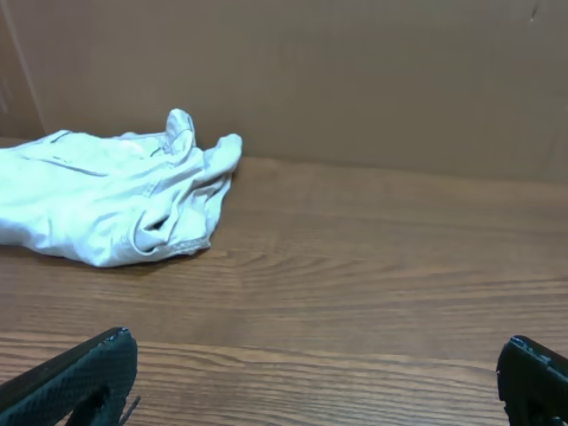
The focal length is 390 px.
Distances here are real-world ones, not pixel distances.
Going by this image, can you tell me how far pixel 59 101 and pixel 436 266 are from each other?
0.60 metres

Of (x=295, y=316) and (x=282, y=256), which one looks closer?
(x=295, y=316)

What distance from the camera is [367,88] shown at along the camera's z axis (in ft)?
1.80

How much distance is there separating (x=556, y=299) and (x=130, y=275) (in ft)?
1.35

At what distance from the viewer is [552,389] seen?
0.07 metres

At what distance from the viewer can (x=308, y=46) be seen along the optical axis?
531 mm

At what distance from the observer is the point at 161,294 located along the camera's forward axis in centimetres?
35.0

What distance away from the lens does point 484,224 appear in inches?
18.53

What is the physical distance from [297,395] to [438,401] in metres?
0.10

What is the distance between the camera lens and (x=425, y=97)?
54.6 cm

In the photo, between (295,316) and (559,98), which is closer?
(295,316)

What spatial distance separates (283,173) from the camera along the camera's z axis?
1.889ft

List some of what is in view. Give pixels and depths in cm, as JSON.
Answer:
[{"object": "trousers", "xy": [96, 201], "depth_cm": 39.7}, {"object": "brown cardboard wall", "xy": [355, 83], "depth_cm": 54.8}]

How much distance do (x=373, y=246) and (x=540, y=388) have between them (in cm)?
35.2

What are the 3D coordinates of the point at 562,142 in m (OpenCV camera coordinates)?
(0.434, -0.110, 0.556)

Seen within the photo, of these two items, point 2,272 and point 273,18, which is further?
point 273,18

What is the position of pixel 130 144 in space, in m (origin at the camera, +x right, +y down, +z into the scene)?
(-0.214, -0.096, 0.564)

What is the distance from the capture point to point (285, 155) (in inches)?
24.46
